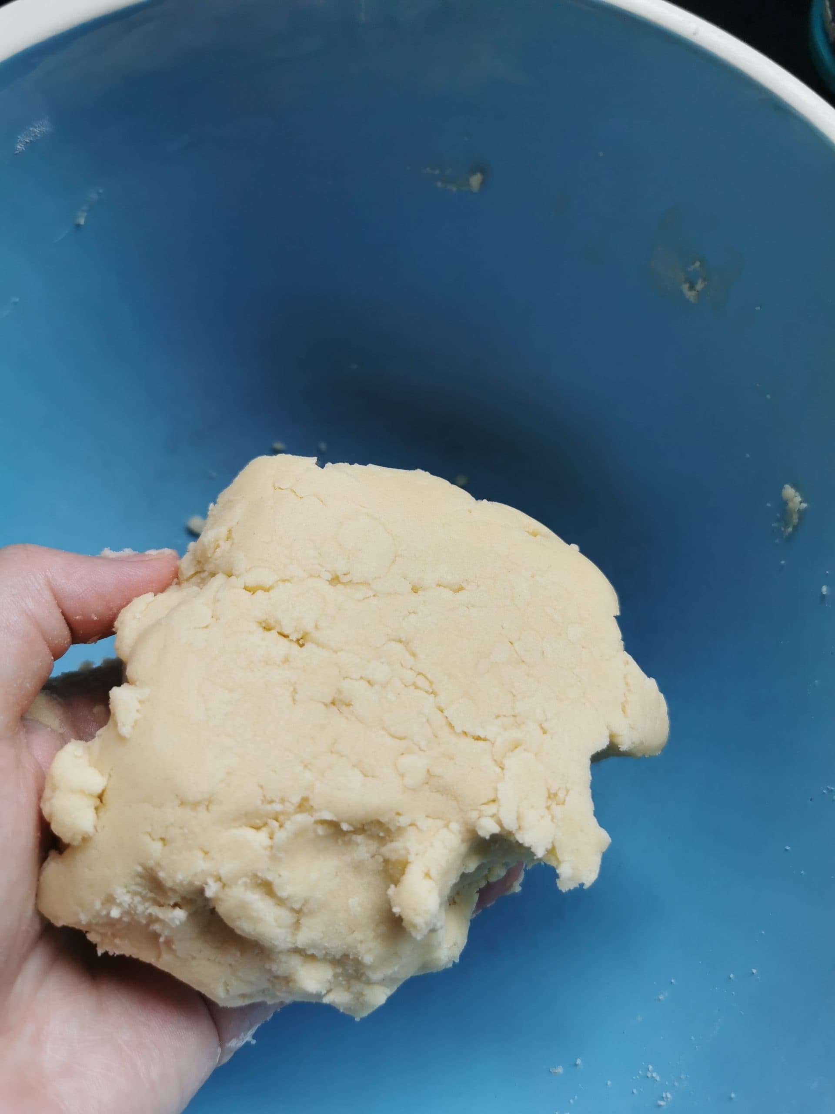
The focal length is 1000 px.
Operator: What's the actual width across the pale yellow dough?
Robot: about 13.5 centimetres
